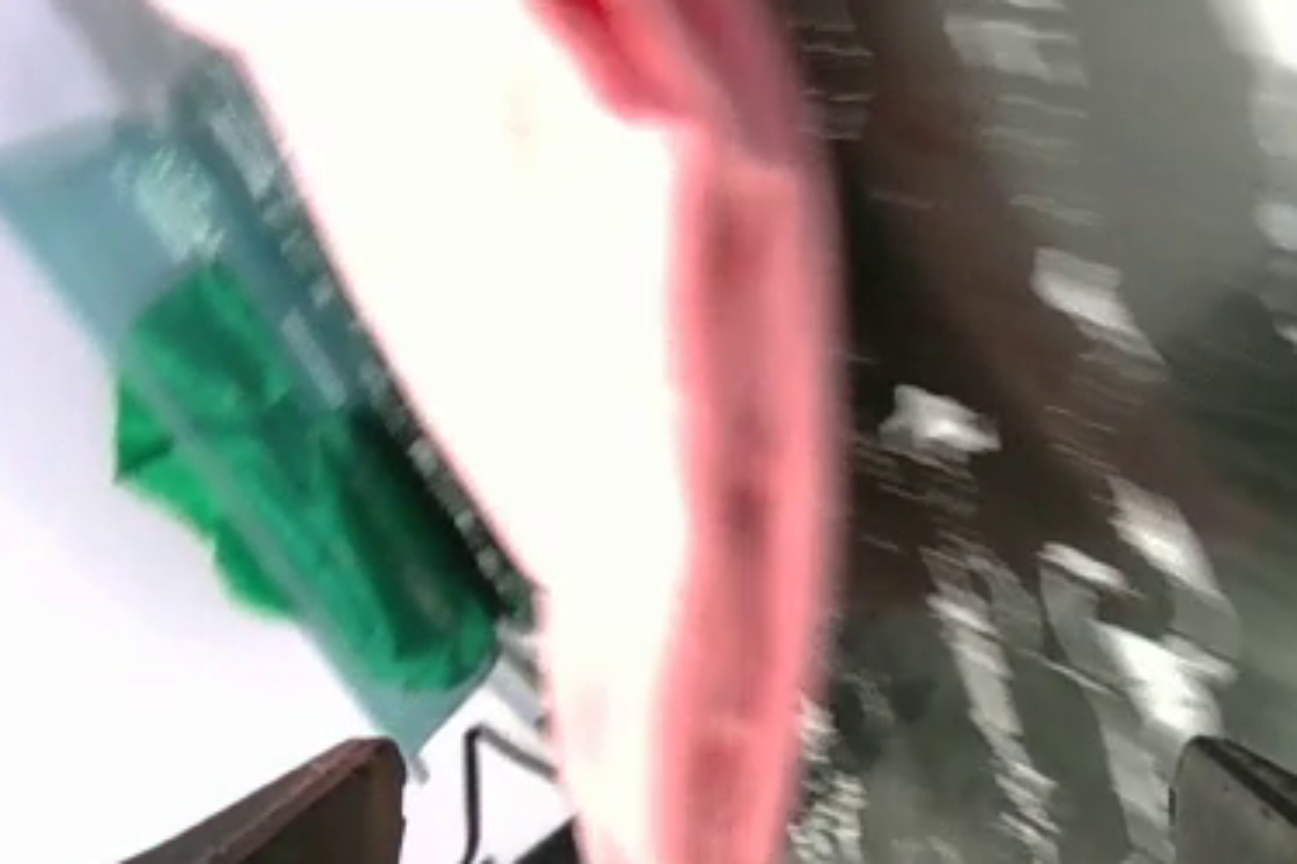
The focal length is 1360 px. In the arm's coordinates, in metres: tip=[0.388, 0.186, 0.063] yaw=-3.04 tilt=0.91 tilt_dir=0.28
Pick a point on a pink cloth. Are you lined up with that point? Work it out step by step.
Pink cloth: pixel (591, 32)
Where the gripper would land if lowered straight down: (1133, 498)
Offset right in the picture ≈ -0.066 m
Offset up in the picture ≈ 0.042 m
Picture right, in the arm's axes = (cos(yaw), sin(yaw)) = (cos(-3.04), sin(-3.04)) = (-0.995, -0.101)
Picture up, in the arm's axes = (-sin(yaw), cos(yaw)) = (0.101, -0.995)
Move = offset right · picture right + offset up · picture up = -0.066 · (-0.995, -0.101) + 0.042 · (0.101, -0.995) = (0.070, -0.035) m
Target = tip + move = (0.388, 0.186) + (0.070, -0.035) = (0.458, 0.151) m
Distance to move = √(0.070² + (-0.035)²) = 0.078 m
Lined up (within 0.02 m)? 0.078 ≥ 0.02, so no
